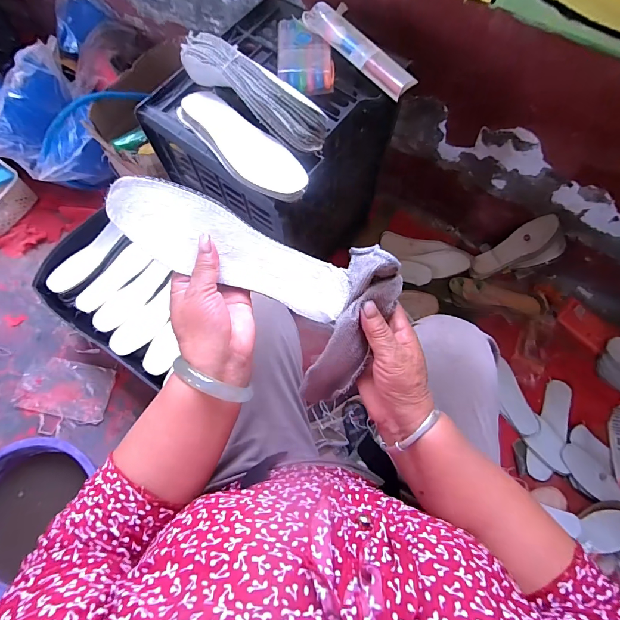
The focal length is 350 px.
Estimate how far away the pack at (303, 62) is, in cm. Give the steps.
Edges: (301, 21), (301, 93)
True span ≈ 11.0 cm
Span in the image = 93 − 21 = 72 px
Depth = focal length × true span / span in the image = 350 × 11.0 / 72 = 53.5 cm
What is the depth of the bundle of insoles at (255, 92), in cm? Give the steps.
Edges: (182, 43), (324, 141)
True span ≈ 23.6 cm
Span in the image = √((324 − 182)² + (141 − 43)²) = 173 px
Depth = focal length × true span / span in the image = 350 × 23.6 / 173 = 47.7 cm
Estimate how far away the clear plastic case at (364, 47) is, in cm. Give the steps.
Edges: (309, 10), (407, 90)
True span ≈ 18.9 cm
Span in the image = √((407 − 309)² + (90 − 10)²) = 127 px
Depth = focal length × true span / span in the image = 350 × 18.9 / 127 = 52.1 cm
